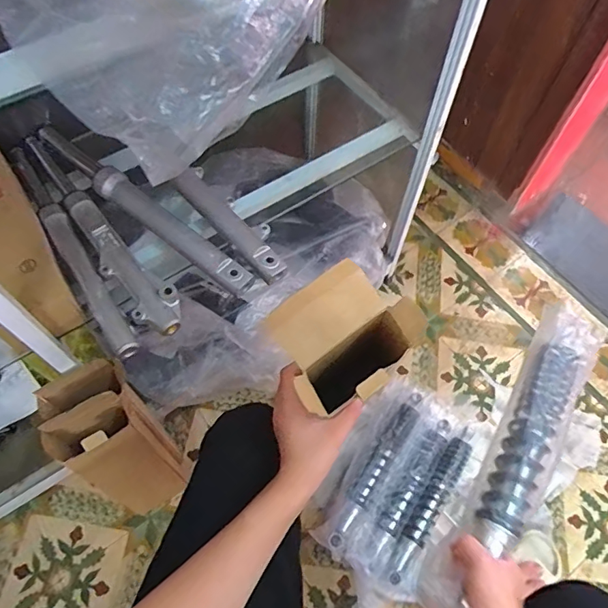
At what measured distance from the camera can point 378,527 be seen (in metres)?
0.972

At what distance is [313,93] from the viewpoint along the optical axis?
108.2 centimetres

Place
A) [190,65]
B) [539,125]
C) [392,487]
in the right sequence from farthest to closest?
[539,125]
[392,487]
[190,65]

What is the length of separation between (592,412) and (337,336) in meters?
0.939

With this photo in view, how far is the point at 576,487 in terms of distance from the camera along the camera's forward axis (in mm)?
1054

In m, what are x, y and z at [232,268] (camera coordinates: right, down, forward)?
(-0.106, -0.052, 0.724)

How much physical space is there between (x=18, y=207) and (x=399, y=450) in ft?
2.688

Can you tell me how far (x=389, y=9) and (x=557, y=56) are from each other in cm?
36.2

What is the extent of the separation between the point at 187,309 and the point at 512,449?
2.058ft

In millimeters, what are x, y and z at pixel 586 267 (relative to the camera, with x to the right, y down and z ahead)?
(760, -98, 1303)

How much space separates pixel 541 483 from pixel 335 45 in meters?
0.925

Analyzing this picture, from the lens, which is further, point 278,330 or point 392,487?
point 392,487

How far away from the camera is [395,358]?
485 millimetres

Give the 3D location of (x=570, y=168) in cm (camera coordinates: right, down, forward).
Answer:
(85.3, -43.6, 155.2)

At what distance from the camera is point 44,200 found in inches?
32.40

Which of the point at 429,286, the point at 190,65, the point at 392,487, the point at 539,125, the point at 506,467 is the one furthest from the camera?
the point at 429,286

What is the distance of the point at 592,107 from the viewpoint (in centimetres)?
112.0

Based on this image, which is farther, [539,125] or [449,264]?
[449,264]

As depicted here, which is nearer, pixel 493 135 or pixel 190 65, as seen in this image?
pixel 190 65

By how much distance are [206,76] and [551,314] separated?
48.4cm

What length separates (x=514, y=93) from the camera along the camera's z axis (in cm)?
110.3

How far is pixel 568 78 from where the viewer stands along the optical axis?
1015 mm

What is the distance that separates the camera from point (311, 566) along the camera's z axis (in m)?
0.977
